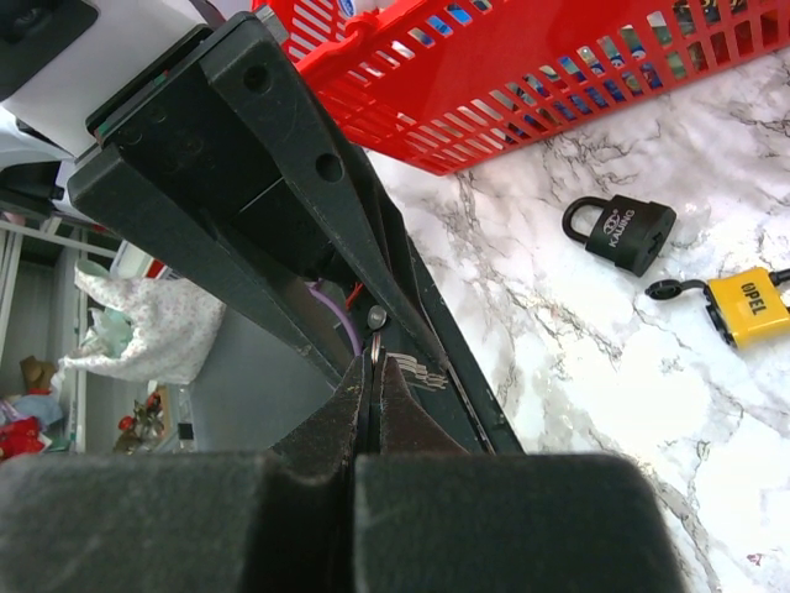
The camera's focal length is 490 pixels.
Q: In 'from the camera, the yellow padlock located at (x=744, y=305) is on the ___ of the black padlock located at (x=623, y=232)', which option is incorrect, left or right?
A: Left
Q: Which side edge, right or left, would the black padlock located at (x=623, y=232) leave the frame through if it took the longest horizontal path out?
A: Left
Q: Is a small rightward camera yaw a good way to centre the yellow padlock located at (x=744, y=305)?
A: Yes
